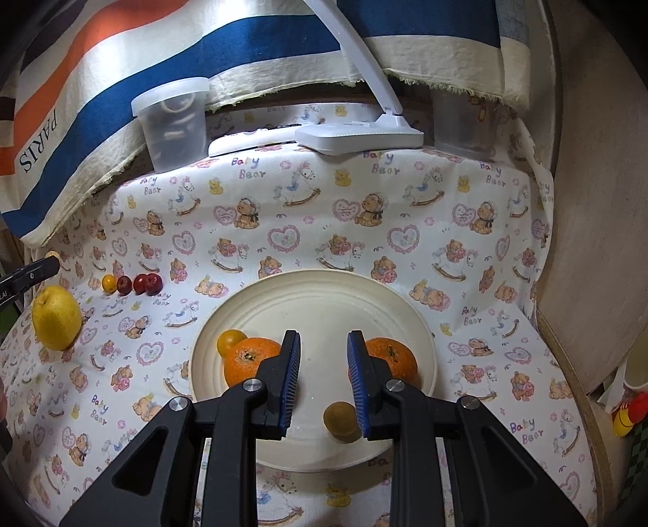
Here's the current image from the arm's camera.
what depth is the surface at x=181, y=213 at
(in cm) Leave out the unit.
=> 25.3
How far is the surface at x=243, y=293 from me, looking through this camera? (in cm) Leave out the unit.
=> 24.0
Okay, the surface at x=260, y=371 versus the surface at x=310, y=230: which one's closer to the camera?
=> surface at x=260, y=371
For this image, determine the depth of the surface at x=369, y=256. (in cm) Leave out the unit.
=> 27.9
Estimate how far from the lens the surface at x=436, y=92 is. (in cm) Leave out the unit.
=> 20.3
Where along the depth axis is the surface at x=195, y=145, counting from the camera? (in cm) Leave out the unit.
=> 24.2
